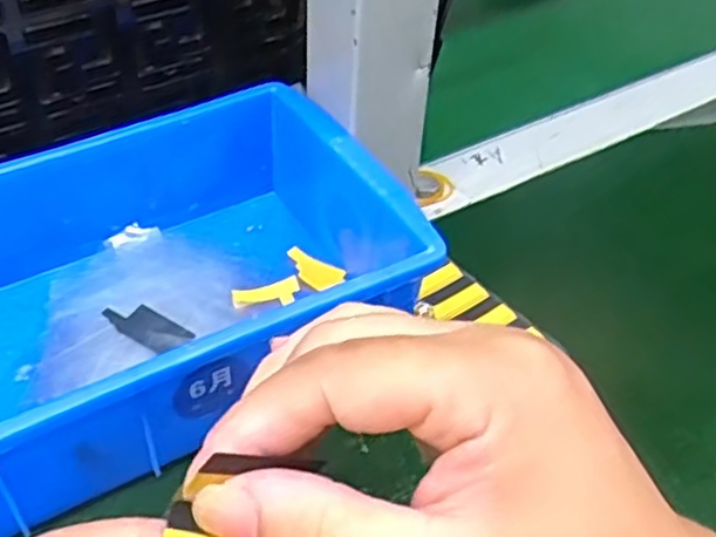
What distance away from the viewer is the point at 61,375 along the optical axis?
29.9 centimetres

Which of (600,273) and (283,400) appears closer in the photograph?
(283,400)

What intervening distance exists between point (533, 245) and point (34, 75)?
0.790ft

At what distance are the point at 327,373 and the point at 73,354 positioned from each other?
184 millimetres

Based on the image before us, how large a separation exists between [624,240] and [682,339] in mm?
62

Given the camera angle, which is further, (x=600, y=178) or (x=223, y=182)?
(x=600, y=178)

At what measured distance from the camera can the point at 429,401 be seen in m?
0.154

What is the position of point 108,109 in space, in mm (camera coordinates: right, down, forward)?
(-117, -75, 357)

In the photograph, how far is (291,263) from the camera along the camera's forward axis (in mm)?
350

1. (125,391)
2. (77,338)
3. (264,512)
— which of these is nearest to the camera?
(264,512)

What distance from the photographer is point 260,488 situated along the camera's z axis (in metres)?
0.159

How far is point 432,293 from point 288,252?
7.0 cm

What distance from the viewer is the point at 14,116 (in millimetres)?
333

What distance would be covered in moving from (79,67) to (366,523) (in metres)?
0.262

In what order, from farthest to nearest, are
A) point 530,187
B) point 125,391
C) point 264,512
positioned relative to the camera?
point 530,187
point 125,391
point 264,512

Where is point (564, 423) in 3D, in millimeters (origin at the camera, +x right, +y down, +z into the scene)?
(40, 30, 154)

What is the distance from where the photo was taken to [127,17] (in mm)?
322

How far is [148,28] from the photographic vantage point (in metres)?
0.342

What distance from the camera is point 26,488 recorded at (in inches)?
9.61

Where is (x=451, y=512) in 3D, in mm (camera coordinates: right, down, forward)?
(19, 49, 155)

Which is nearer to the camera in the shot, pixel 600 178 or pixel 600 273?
pixel 600 273

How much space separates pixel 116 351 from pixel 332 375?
176 millimetres

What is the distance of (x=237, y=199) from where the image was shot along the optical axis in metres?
0.383
